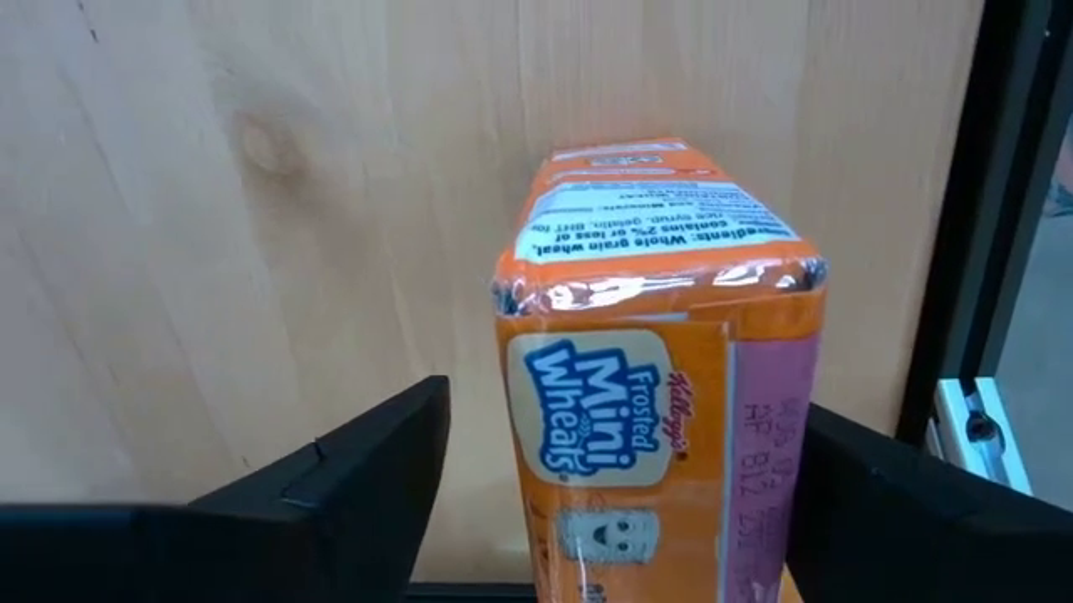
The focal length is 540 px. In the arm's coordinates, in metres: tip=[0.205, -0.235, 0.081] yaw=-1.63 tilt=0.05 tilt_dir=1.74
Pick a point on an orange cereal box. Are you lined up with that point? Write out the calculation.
Orange cereal box: pixel (654, 337)
Going straight down, the gripper lands at: (591, 401)
Error right in the picture ≈ 0.005 m
Error up in the picture ≈ 0.030 m
Picture right, in the arm's axes = (cos(yaw), sin(yaw)) = (cos(-1.63), sin(-1.63)) = (-0.059, -0.998)
Picture up, in the arm's axes = (-sin(yaw), cos(yaw)) = (0.998, -0.059)
Move = error right × picture right + error up × picture up = 0.005 × (-0.059, -0.998) + 0.030 × (0.998, -0.059) = (0.030, -0.007) m
Goal = tip + move = (0.205, -0.235) + (0.030, -0.007) = (0.235, -0.242) m
Length of the move = √(0.030² + (-0.007)²) = 0.031 m
Lined up (within 0.02 m)? 0.031 ≥ 0.02, so no
